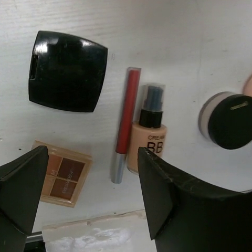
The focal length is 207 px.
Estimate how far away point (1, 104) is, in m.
0.203
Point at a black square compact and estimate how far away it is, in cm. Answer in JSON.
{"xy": [67, 71], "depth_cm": 18.4}
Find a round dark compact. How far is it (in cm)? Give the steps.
Pixel: (233, 119)
Edges: (218, 144), (242, 94)
Apparent size = sqrt((242 - 218)^2 + (144 - 94)^2) = 55 px
Actual size ≈ 5.9 cm
Depth = focal length * actual size / apparent size = 207 * 5.9 / 55 = 22.2 cm
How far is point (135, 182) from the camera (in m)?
0.260
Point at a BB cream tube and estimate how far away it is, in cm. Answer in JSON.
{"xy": [148, 139], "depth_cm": 20.5}
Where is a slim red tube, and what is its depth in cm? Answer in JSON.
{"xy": [125, 123], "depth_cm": 22.0}
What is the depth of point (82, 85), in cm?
19.0
